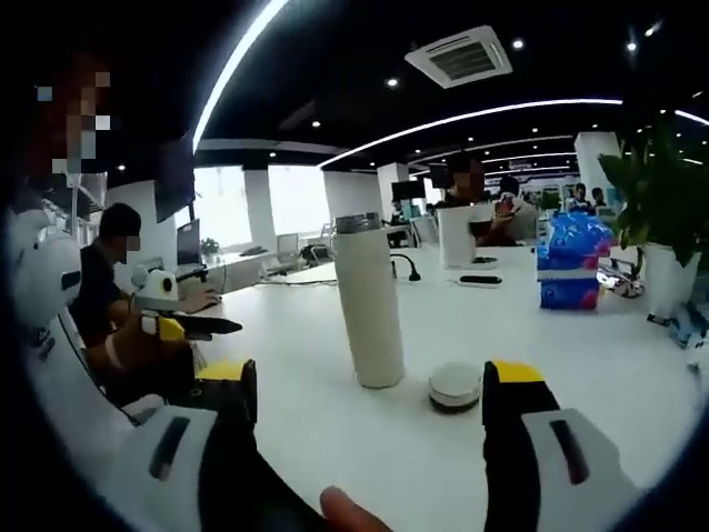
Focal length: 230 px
Seen from the camera, the point at (x=232, y=153) lies at a depth of 14.3 ft.
The camera depth at the point at (x=309, y=329) is 1.6 ft.
Between the point at (x=228, y=122) and the point at (x=558, y=202), the one lying at greater depth is the point at (x=228, y=122).
